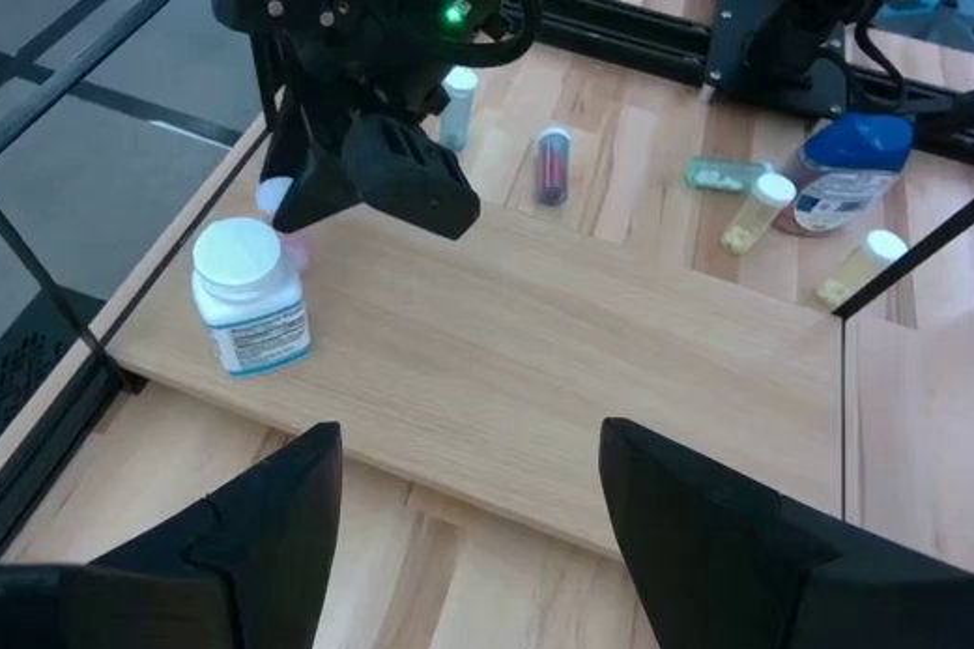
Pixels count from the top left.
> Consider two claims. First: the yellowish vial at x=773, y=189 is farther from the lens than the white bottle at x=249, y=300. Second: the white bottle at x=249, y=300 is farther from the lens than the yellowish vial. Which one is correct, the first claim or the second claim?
The first claim.
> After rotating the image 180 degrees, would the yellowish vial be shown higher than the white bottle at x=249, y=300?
No.
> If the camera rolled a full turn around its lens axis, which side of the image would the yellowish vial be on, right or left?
Right.
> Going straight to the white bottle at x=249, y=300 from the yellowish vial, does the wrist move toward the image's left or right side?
Left.
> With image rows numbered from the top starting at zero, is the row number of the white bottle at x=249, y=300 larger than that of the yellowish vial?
Yes.
